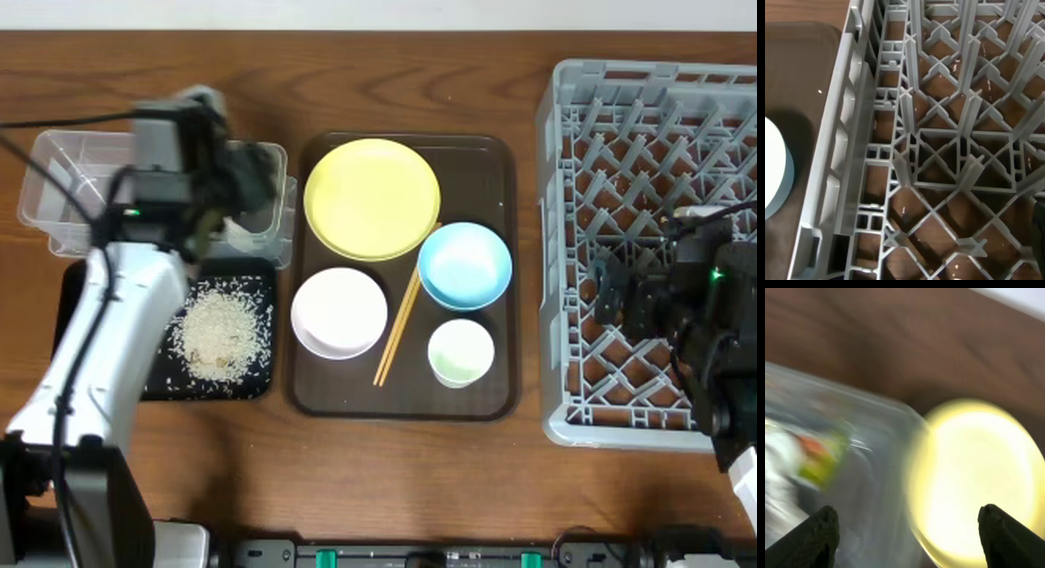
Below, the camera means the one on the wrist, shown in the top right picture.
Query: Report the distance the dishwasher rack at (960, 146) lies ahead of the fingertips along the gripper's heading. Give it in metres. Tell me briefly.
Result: The approach depth from the fingertips to the dishwasher rack at (960, 146) is about 0.166 m.
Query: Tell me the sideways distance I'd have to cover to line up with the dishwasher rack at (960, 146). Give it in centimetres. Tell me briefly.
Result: Laterally, the dishwasher rack at (960, 146) lies away from the gripper tips by 6.8 cm right.
